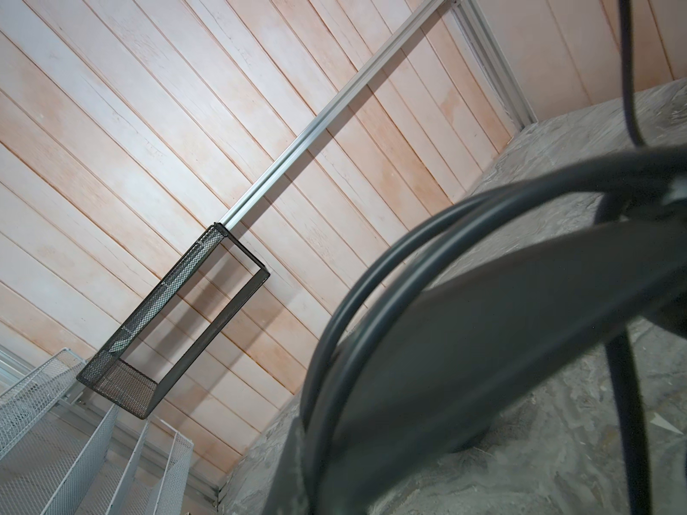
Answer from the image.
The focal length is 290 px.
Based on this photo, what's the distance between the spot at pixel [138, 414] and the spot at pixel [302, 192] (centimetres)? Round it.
About 52 centimetres
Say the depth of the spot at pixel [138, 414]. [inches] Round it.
About 18 inches
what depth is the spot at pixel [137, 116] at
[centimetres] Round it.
About 55 centimetres
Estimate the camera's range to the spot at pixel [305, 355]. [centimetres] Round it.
About 72 centimetres
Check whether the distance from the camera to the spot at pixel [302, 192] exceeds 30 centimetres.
Yes
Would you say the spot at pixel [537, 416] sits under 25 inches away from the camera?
Yes
